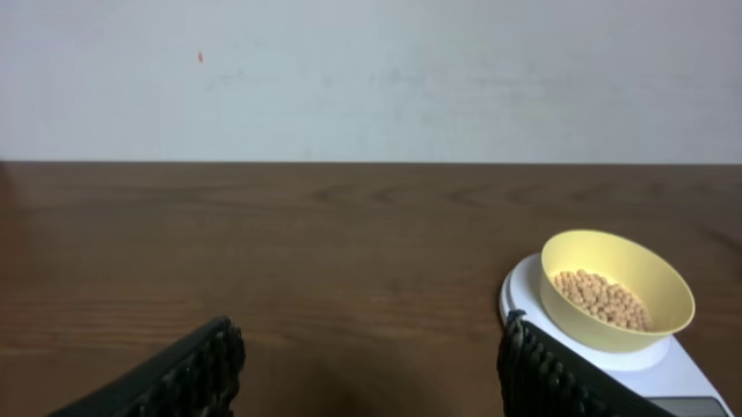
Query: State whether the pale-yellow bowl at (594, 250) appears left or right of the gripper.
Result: That's right.
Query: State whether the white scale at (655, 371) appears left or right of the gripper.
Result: That's right.
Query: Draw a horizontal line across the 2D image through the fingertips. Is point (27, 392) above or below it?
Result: In the 2D image, point (27, 392) is below the fingertips.
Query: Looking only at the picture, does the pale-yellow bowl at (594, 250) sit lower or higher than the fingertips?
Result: The pale-yellow bowl at (594, 250) is higher in the picture.
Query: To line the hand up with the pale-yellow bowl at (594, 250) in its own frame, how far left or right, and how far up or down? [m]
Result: You'd move 0.217 m to the right and 0.126 m down.
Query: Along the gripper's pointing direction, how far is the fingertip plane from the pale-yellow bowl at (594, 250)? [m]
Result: About 0.242 m along the axis.
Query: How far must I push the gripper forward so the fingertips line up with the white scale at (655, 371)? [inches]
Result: Approximately 6.0 in.
